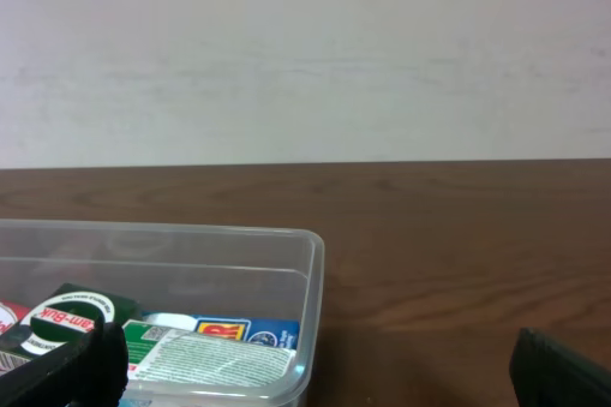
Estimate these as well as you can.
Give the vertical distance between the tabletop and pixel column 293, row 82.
It's 12.5 centimetres up.
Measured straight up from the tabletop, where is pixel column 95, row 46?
It's 17.9 centimetres up.
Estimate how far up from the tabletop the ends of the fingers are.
The tips are 16.8 centimetres up.
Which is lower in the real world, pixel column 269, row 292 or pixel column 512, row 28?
It's pixel column 269, row 292.
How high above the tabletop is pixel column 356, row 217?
Its height is 0.0 centimetres.
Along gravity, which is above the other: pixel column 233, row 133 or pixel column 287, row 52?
Pixel column 287, row 52 is higher.
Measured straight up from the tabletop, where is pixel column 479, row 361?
It's 0.0 centimetres up.
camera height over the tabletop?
The camera is at 24.6 centimetres.
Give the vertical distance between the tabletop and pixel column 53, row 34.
Its height is 19.5 centimetres.
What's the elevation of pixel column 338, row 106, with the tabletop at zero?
Its height is 9.0 centimetres.
